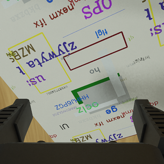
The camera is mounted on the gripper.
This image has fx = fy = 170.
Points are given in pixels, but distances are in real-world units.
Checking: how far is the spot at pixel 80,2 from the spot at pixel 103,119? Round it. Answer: 6 inches.
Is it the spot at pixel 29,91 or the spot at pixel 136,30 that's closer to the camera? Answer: The spot at pixel 136,30.
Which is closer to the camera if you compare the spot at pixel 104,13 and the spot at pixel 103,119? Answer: The spot at pixel 104,13.
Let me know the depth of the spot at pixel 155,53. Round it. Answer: 8 inches.
